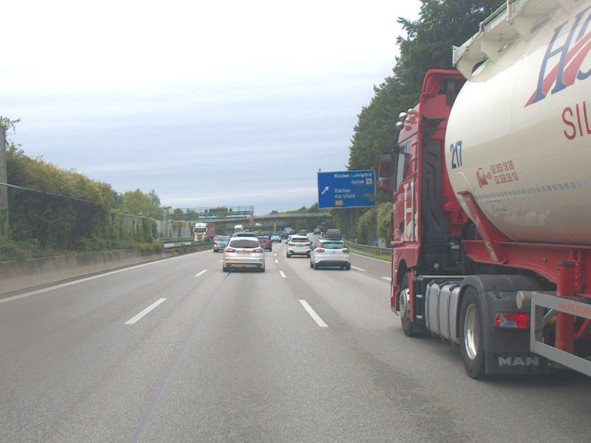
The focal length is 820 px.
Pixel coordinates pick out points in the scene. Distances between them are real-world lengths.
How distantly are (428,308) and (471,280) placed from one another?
2.64ft

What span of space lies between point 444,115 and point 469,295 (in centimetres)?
284

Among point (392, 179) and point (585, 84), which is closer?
point (585, 84)

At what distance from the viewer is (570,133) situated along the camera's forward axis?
6651mm

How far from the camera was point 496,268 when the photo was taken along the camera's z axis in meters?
11.9

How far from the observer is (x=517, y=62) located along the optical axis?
8205 millimetres

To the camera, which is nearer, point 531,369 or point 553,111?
point 553,111

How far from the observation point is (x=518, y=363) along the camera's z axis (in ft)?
25.3

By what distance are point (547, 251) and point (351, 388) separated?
2.42 metres

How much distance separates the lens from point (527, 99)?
758 centimetres

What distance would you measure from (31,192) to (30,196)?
0.37m

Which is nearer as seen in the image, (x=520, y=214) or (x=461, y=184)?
(x=520, y=214)

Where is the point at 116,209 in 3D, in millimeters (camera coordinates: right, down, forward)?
(-9581, -621, 43717)

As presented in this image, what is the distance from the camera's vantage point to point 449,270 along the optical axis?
11.6 meters

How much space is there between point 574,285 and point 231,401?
11.8 ft

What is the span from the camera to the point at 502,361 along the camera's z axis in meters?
8.39

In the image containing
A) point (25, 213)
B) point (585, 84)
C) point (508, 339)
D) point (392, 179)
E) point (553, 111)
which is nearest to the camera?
point (585, 84)

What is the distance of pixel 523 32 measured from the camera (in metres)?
8.32

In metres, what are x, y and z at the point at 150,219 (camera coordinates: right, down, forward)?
(-9.89, -0.14, 55.70)

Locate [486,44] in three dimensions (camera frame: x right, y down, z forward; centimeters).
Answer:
(213, -189, 937)

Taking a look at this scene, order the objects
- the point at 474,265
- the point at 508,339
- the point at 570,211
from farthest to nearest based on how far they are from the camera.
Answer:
the point at 474,265
the point at 508,339
the point at 570,211

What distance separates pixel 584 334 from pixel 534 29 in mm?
3584

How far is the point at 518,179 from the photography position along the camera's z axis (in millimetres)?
8157
